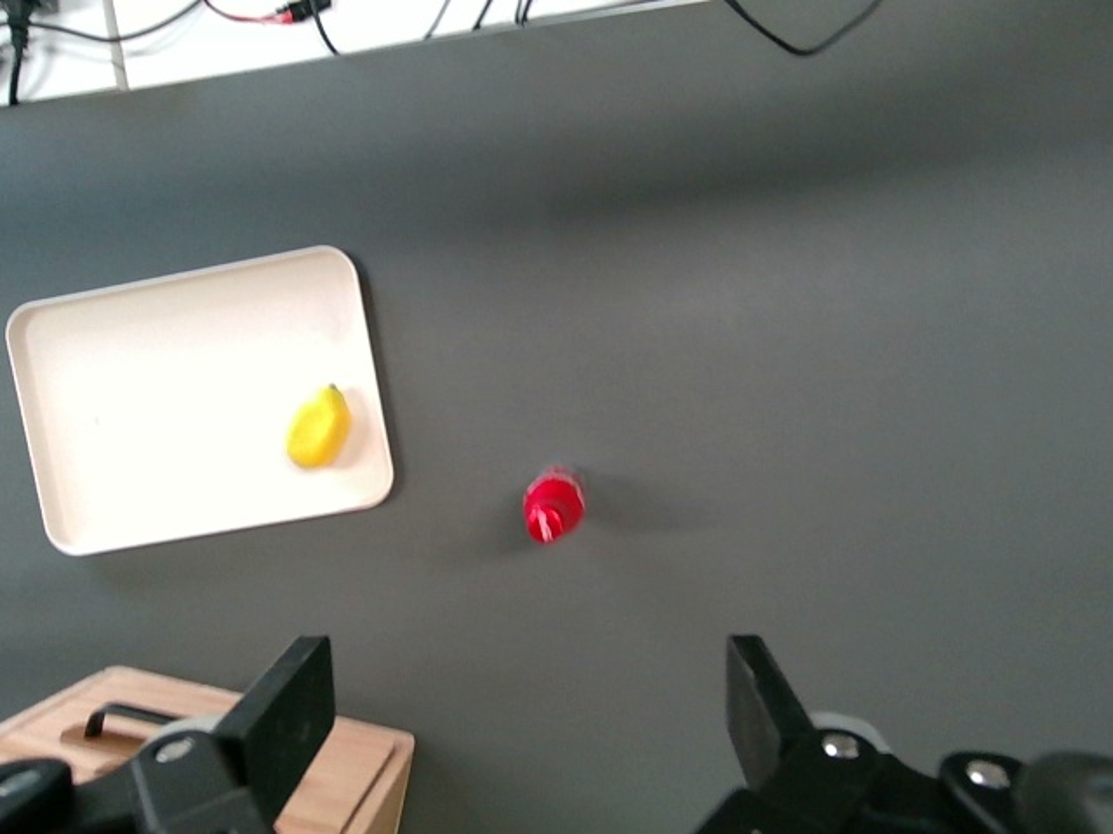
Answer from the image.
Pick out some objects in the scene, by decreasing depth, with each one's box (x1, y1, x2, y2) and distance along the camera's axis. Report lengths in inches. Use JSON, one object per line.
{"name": "white tray", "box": [7, 247, 393, 556], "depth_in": 27.0}
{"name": "yellow toy fruit", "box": [287, 386, 351, 469], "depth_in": 25.5}
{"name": "wooden box", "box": [0, 667, 414, 834], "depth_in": 23.0}
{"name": "red bottle", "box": [523, 466, 584, 544], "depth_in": 22.6}

